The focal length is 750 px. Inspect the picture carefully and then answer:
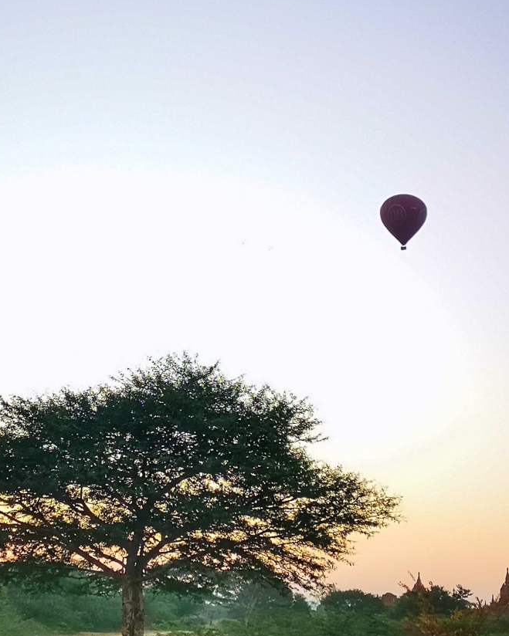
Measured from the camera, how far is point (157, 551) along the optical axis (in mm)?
25058

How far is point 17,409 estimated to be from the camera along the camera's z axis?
26651mm

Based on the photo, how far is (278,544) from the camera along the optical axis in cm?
2621

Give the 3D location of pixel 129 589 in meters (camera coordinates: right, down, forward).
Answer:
(-4.19, 9.12, 24.95)

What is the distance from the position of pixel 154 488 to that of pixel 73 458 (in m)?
2.98

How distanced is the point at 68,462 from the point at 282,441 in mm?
7438

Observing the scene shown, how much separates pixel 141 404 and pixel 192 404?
1804 mm

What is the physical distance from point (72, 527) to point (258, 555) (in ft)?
21.2

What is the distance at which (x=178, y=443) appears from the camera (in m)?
25.8

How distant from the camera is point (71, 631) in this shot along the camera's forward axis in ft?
192

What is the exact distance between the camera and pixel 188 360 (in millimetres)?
27786

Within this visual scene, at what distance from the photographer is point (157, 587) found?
26.8 meters

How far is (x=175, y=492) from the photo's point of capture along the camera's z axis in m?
24.5

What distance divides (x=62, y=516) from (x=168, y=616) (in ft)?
180

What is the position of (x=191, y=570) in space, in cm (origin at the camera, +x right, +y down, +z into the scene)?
(-219, 877, 2576)

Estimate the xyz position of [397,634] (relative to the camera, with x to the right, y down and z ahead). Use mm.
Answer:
(5964, 13279, 31196)

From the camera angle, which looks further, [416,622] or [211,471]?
[416,622]

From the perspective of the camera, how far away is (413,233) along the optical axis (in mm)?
23930

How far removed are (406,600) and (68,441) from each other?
2006 centimetres
